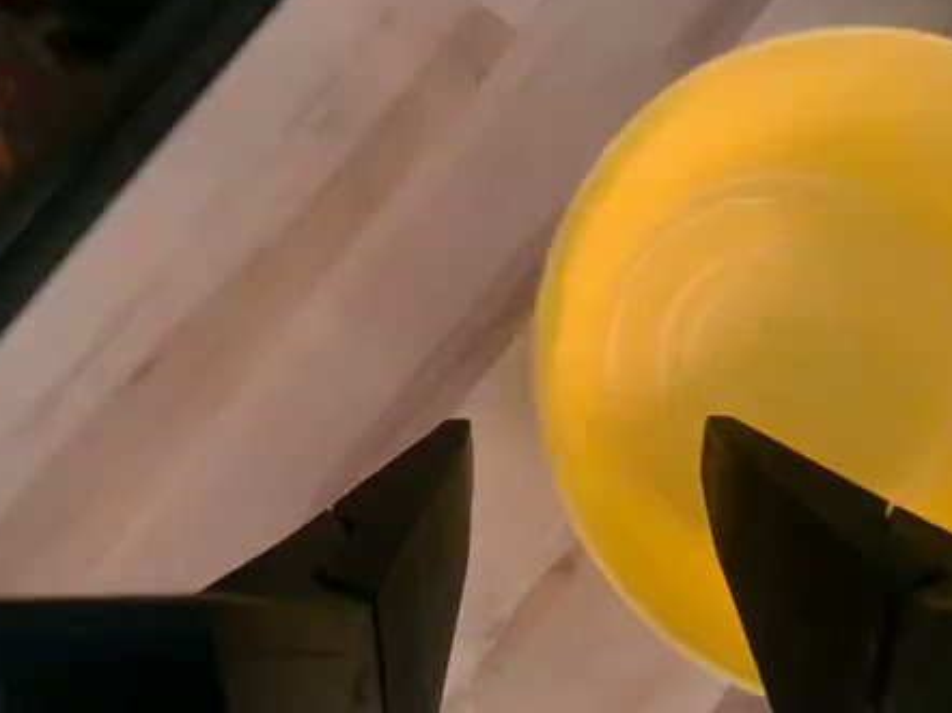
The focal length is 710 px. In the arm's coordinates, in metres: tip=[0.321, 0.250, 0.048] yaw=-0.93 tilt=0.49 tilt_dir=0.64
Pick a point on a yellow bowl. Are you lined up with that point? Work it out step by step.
Yellow bowl: pixel (869, 268)
Where the gripper would land: (580, 440)
Gap right in the image ≈ 0.067 m
Gap up in the image ≈ 0.040 m
Image right, in the arm's axes = (cos(yaw), sin(yaw)) = (cos(-0.93), sin(-0.93)) = (0.598, -0.802)
Image up, in the arm's axes = (-sin(yaw), cos(yaw)) = (0.802, 0.598)
Move = gap right · image right + gap up · image up = 0.067 · (0.598, -0.802) + 0.040 · (0.802, 0.598) = (0.072, -0.030) m
Goal = tip + move = (0.321, 0.250) + (0.072, -0.030) = (0.393, 0.220) m
Distance to move = √(0.072² + (-0.030)²) = 0.078 m
Lined up (within 0.02 m)? 0.078 ≥ 0.02, so no
